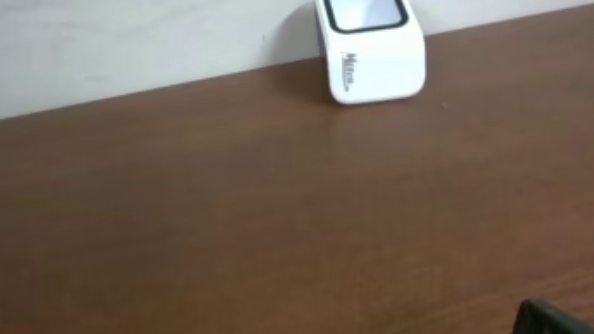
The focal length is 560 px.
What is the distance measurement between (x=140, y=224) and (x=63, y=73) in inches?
10.26

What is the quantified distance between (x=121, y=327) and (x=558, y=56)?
0.490 m

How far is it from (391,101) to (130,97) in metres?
0.272

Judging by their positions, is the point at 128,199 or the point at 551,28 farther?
the point at 551,28

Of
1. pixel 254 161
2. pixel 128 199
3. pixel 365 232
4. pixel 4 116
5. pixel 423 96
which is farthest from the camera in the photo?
pixel 4 116

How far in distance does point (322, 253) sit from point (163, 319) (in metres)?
0.107

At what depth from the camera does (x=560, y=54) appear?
585mm

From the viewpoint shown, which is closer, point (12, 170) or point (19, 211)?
point (19, 211)

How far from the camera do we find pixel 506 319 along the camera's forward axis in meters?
0.312

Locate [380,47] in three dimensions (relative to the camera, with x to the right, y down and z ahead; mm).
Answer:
(74, -107, 509)

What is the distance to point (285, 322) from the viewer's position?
12.53 inches

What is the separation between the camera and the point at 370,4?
0.542 meters

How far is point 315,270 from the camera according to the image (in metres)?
0.351

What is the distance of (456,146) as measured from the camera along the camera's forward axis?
0.457 m

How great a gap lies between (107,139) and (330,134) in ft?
0.685

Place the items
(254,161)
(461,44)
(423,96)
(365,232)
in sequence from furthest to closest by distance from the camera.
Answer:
1. (461,44)
2. (423,96)
3. (254,161)
4. (365,232)

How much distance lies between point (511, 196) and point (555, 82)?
190 millimetres

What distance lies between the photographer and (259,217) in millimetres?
399

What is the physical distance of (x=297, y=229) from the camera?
15.18 inches

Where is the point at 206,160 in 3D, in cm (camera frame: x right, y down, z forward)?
(-7.7, -0.6, 46.8)

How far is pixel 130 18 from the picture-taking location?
1.857ft

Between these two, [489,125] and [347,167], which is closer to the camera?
[347,167]

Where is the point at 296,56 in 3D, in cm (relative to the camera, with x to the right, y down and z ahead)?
(-0.2, -12.6, 63.9)
